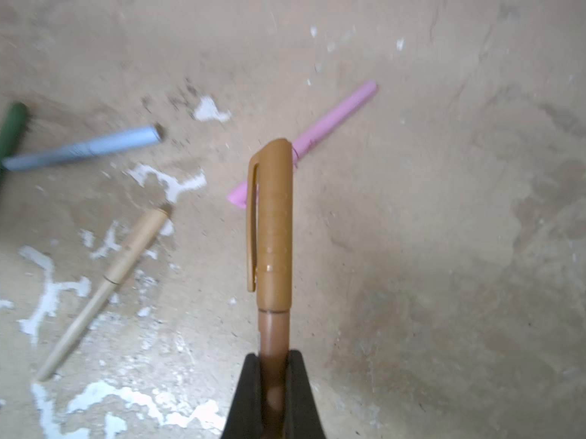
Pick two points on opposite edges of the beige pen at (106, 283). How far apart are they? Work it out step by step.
Physical size ≈ 14.2 cm
Edges: (39, 380), (160, 209)
Size in the image = sqrt((160 - 39)^2 + (380 - 209)^2) = 209 px
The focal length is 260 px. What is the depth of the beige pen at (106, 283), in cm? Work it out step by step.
Distance = focal length * physical size / size in the image = 260 * 14.2 / 209 = 17.7 cm
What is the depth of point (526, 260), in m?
0.16
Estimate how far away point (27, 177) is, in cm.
22.0
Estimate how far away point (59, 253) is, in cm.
20.0
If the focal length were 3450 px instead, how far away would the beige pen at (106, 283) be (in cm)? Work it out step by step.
Distance = focal length * physical size / size in the image = 3450 * 14.2 / 209 = 234.4 cm
